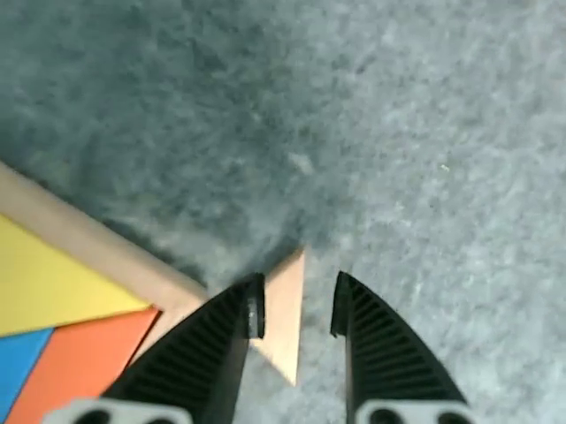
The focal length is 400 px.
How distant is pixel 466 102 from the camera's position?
12.8 centimetres

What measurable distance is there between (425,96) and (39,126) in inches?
4.79

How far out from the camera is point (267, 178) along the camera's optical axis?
0.428ft

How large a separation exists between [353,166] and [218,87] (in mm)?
49

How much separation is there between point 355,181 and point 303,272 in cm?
3.5

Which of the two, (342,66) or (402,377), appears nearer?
(402,377)

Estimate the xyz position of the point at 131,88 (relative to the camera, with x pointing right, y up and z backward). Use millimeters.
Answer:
(-50, 38, -123)

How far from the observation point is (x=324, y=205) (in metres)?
0.133

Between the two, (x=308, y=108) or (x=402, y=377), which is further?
(x=308, y=108)

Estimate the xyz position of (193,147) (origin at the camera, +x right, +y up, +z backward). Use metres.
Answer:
(-0.032, 0.021, -0.128)

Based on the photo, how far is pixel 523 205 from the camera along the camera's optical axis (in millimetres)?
136

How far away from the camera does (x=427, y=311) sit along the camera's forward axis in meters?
0.143

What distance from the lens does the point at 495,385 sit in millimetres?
151

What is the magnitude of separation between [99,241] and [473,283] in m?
0.126

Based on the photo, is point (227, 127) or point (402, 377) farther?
point (227, 127)

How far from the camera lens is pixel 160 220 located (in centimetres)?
13.2

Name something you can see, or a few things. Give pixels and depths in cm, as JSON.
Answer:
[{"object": "pale wooden triangle", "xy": [283, 331], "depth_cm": 13.3}]

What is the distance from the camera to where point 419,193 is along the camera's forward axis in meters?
0.134
